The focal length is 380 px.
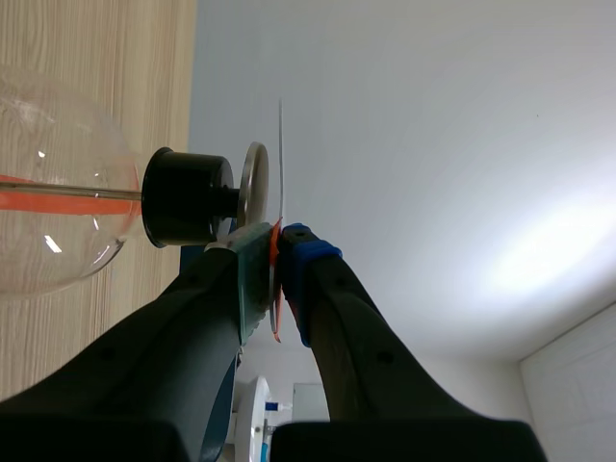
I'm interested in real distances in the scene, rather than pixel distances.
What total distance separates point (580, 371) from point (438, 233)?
133.5cm

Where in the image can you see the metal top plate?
(256, 184)

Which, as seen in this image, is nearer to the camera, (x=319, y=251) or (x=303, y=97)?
(x=319, y=251)

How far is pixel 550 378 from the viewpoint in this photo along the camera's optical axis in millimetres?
2281

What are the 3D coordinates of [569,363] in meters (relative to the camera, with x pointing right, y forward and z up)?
(1.471, 2.141, -0.778)

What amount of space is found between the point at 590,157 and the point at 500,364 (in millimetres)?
1868

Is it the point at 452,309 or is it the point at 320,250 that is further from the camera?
the point at 452,309

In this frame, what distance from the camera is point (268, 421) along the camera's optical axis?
229.9cm

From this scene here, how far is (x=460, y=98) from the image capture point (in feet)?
3.494

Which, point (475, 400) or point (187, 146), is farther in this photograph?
point (475, 400)

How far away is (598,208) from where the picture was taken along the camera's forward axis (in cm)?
137.3

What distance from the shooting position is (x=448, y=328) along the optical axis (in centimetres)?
222.7

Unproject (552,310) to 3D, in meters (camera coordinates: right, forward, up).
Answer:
(1.281, 1.997, -0.440)

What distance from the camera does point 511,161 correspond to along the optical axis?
1.227 metres

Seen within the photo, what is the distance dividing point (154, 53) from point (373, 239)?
4.194 ft

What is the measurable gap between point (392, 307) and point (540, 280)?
0.730 meters

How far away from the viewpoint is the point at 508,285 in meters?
1.818

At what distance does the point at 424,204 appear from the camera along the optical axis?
140.7cm
